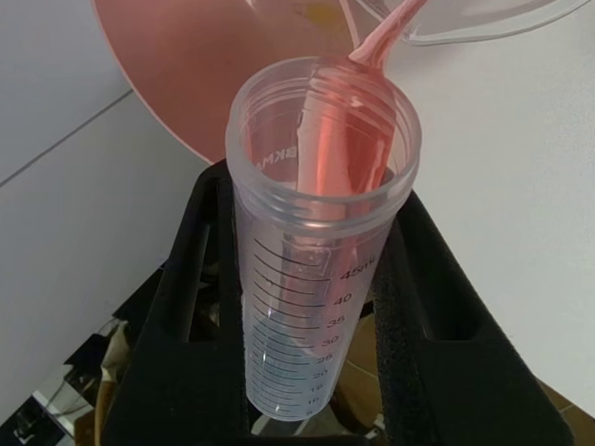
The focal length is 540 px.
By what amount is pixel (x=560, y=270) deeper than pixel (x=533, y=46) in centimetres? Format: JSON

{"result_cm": 7.4}

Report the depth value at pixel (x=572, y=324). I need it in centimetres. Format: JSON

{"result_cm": 32.5}

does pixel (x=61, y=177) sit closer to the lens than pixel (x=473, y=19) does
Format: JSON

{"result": false}

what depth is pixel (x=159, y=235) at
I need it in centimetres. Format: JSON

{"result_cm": 71.4}

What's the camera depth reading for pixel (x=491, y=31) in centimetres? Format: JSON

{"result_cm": 12.1}

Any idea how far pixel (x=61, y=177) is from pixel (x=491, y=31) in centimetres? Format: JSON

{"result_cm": 39.7}

